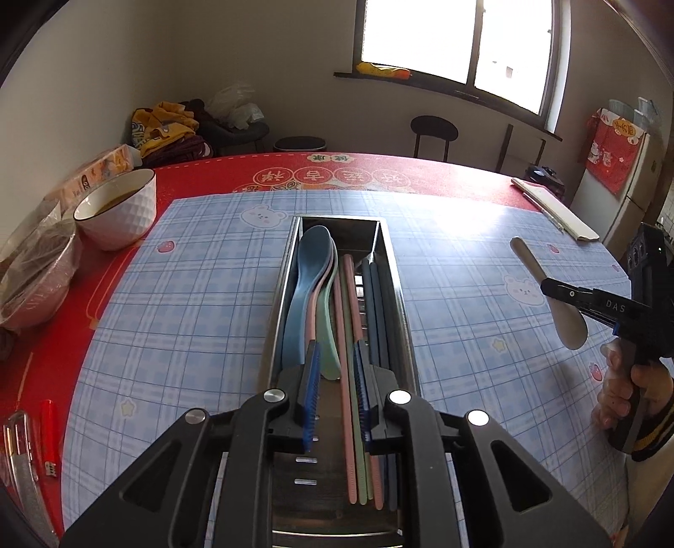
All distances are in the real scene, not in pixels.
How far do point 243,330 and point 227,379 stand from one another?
0.047 m

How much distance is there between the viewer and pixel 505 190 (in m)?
0.497

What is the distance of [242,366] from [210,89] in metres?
1.286

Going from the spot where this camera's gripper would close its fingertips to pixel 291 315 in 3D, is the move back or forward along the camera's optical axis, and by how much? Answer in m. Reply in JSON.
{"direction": "forward", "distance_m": 0.061}

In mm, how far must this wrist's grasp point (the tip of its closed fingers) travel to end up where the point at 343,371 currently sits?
62

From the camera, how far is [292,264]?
21.5cm

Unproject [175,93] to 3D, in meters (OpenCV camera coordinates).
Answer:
(-0.759, -0.890, 0.813)

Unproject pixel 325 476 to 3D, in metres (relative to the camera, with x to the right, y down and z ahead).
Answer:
(-0.006, 0.126, 0.131)

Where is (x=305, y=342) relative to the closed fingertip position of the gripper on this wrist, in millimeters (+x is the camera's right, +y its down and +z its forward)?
(-21, 9, 51)

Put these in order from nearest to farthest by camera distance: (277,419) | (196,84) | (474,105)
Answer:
1. (277,419)
2. (196,84)
3. (474,105)

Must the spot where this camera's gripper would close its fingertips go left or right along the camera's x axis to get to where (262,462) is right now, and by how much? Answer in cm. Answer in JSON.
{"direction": "left", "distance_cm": 1.7}

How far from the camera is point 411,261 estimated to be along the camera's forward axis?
0.284m

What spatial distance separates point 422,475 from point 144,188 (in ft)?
1.253

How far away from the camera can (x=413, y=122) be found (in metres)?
1.047

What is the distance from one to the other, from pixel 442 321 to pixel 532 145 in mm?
1738

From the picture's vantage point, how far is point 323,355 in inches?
7.14

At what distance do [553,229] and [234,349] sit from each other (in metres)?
0.604

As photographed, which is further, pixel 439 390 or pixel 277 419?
pixel 439 390

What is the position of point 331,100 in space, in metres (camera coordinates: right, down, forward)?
(-0.017, -0.839, 0.998)

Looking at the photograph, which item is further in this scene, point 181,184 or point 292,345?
point 181,184

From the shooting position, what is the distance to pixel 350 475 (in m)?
0.131

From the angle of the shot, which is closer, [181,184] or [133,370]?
[133,370]

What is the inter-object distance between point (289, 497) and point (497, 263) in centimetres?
34.1

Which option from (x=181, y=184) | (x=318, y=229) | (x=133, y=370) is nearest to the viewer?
(x=133, y=370)

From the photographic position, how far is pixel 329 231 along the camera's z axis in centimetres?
26.9

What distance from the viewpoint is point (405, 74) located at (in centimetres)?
89.9

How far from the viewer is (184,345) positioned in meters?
0.191
